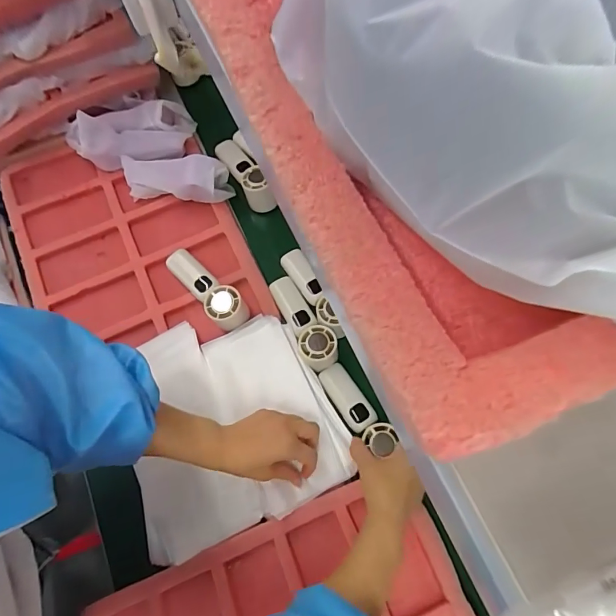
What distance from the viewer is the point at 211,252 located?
2.137ft

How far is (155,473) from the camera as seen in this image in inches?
19.93

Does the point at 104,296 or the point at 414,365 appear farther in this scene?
the point at 104,296

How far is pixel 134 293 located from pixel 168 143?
26.2 centimetres

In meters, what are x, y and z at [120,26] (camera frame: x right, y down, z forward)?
(-0.291, -0.439, 0.630)

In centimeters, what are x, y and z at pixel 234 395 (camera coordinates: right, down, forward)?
(-10.2, 12.0, 55.6)

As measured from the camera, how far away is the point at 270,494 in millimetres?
519

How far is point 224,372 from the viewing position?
570 mm

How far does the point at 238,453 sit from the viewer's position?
1.474ft

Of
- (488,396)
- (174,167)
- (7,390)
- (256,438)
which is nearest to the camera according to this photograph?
(488,396)

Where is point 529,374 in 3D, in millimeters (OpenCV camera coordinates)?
(58, 17, 106)

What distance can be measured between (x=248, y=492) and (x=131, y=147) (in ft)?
1.853

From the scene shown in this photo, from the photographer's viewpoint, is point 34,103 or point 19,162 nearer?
point 34,103

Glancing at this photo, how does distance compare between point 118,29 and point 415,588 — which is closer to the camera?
point 415,588

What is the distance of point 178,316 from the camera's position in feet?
2.030

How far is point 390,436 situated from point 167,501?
292mm

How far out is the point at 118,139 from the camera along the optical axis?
663 millimetres

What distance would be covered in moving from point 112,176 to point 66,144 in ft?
0.336

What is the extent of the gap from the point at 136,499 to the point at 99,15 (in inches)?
27.37

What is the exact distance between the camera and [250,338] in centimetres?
58.1

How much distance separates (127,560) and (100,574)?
175mm

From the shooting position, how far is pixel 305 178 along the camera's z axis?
12.8cm

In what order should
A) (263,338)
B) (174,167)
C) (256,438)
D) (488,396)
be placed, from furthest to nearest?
(174,167)
(263,338)
(256,438)
(488,396)
